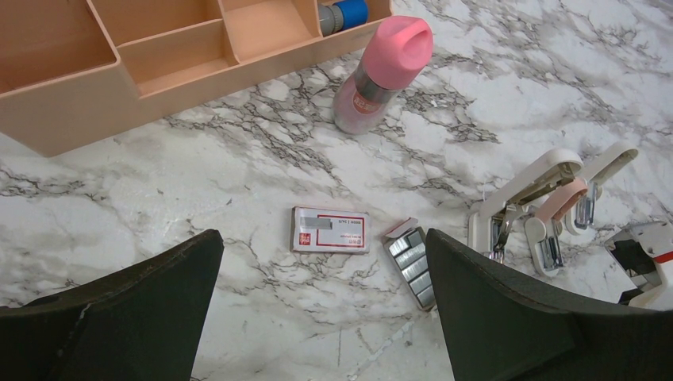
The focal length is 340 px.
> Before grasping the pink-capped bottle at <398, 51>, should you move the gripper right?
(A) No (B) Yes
B
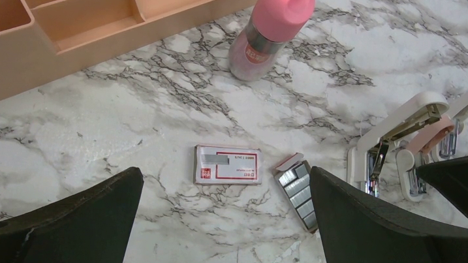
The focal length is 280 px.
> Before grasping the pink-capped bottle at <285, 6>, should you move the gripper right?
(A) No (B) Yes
B
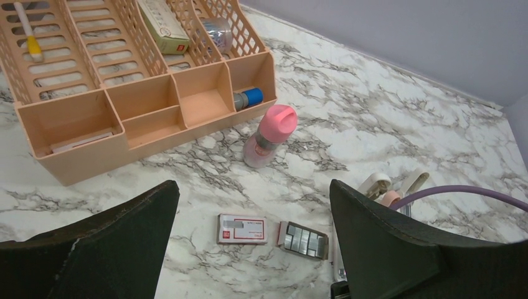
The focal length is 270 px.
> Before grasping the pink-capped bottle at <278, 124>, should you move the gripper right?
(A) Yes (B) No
A
